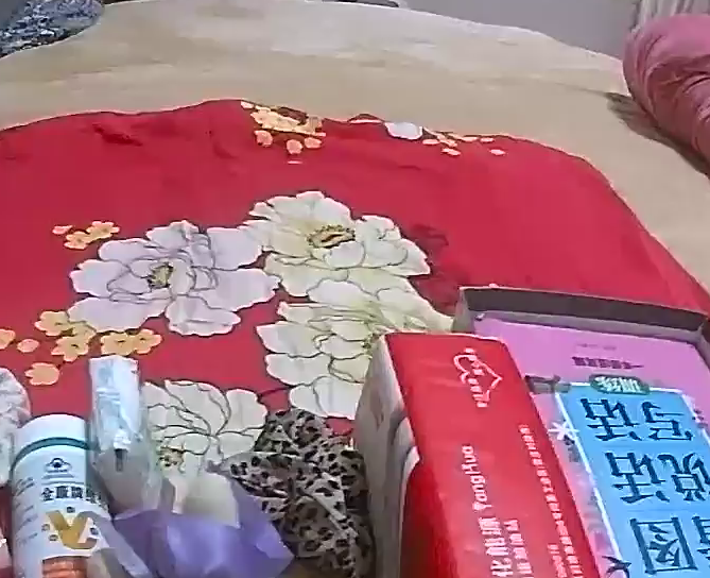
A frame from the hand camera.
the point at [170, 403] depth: 37.1 centimeters
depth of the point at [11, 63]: 111.3 centimeters
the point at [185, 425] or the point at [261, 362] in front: The point at [185, 425]
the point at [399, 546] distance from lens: 24.1 centimeters
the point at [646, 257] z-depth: 62.0 centimeters
